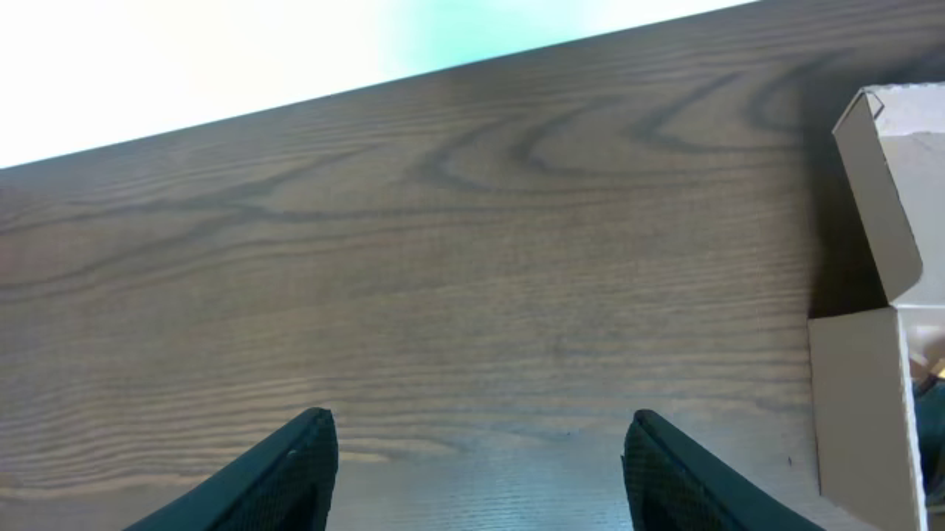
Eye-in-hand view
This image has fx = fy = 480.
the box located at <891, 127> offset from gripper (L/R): right 283 millimeters
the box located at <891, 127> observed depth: 323 millimeters
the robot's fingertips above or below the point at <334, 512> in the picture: above
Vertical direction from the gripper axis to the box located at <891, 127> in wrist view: up
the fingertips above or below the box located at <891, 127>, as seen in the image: below
